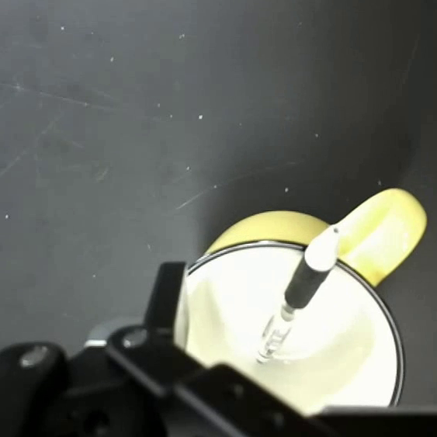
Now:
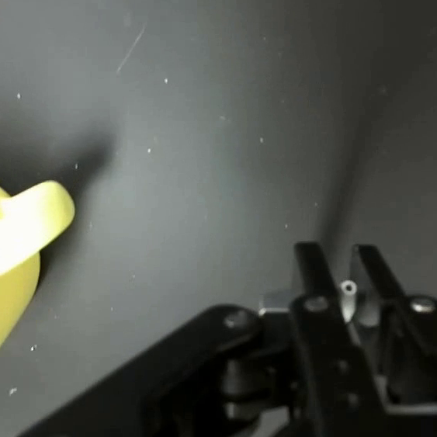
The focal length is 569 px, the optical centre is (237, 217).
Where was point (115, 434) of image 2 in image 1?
on the gripper
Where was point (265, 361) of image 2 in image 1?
on the gripper
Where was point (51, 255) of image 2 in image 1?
hidden
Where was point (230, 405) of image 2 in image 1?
on the gripper
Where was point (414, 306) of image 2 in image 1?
on the gripper
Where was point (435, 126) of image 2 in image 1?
out of view
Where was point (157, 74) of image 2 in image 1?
out of view
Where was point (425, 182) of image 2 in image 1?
out of view
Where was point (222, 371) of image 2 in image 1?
on the gripper
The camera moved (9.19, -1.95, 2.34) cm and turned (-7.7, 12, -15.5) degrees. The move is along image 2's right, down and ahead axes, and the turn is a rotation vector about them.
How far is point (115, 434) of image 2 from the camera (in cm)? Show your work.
Match in image 1: it moves with the camera, so can't triangulate
Depth by eye ~ 8.8 cm
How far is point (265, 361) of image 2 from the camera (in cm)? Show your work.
Match in image 1: it moves with the camera, so can't triangulate
Depth by eye ~ 11.9 cm
